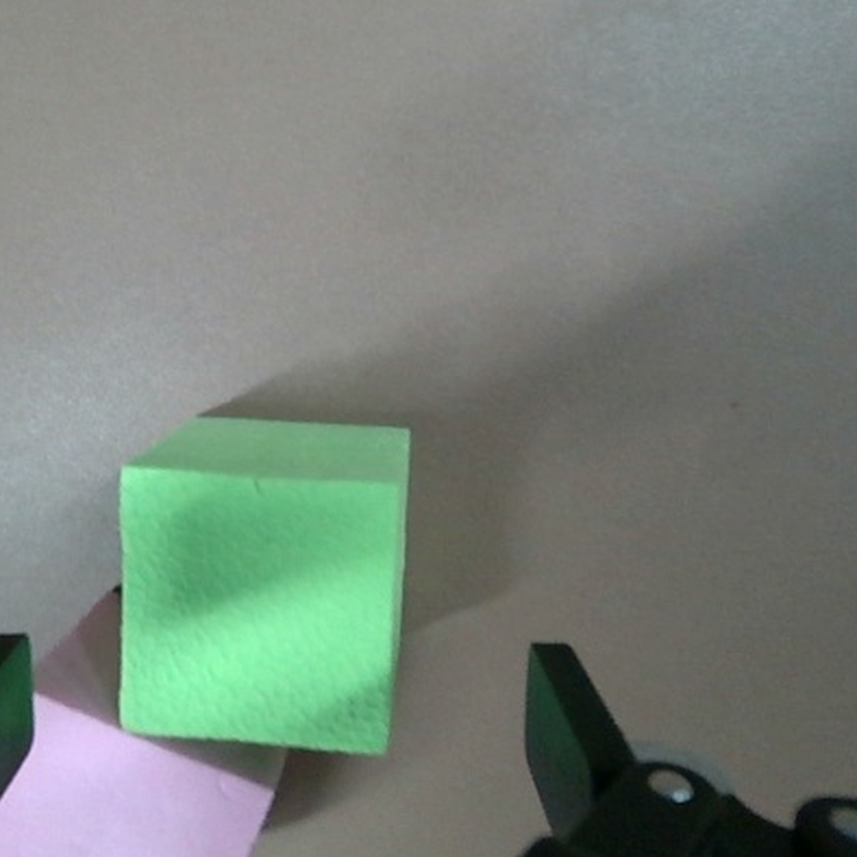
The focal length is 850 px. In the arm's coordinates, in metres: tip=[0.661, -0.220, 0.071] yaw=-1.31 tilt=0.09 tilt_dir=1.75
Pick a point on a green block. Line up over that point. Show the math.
Green block: pixel (268, 588)
Where the gripper would land: (291, 653)
Offset right in the image ≈ -0.003 m
Offset up in the image ≈ 0.014 m
Image right, in the arm's axes = (cos(yaw), sin(yaw)) = (cos(-1.31), sin(-1.31)) = (0.258, -0.966)
Image up, in the arm's axes = (-sin(yaw), cos(yaw)) = (0.966, 0.258)
Move = offset right × image right + offset up × image up = -0.003 × (0.258, -0.966) + 0.014 × (0.966, 0.258) = (0.013, 0.007) m
Target = tip + move = (0.661, -0.220) + (0.013, 0.007) = (0.674, -0.213) m
Length of the move = √(0.013² + 0.007²) = 0.015 m
Lined up to begin with (within 0.02 m)? 0.015 < 0.02, so yes
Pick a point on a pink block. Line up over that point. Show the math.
Pink block: pixel (142, 805)
Where the gripper would land: (291, 653)
Offset right in the image ≈ -0.035 m
Offset up in the image ≈ -0.036 m
Image right, in the arm's axes = (cos(yaw), sin(yaw)) = (cos(-1.31), sin(-1.31)) = (0.258, -0.966)
Image up, in the arm's axes = (-sin(yaw), cos(yaw)) = (0.966, 0.258)
Move = offset right × image right + offset up × image up = -0.035 × (0.258, -0.966) + (-0.036) × (0.966, 0.258) = (-0.044, 0.025) m
Target = tip + move = (0.661, -0.220) + (-0.044, 0.025) = (0.617, -0.195) m
Length of the move = √((-0.044)² + 0.025²) = 0.051 m
Lined up to begin with (within 0.02 m)? 0.051 ≥ 0.02, so no
